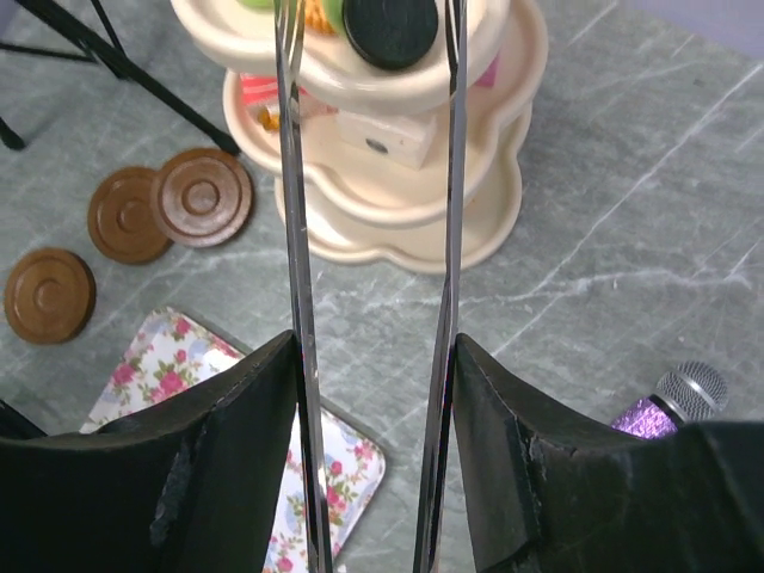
### The brown saucer at 203,196 — how wide is it in reality? In m, please. Round it. Just the number.
0.11

### Which has the larger depth value, the floral tray or the purple glittery microphone?
floral tray

### How far does the brown saucer at 203,196 lie from the point of view of this shot? In m, please. Round it. Just the number.
0.50

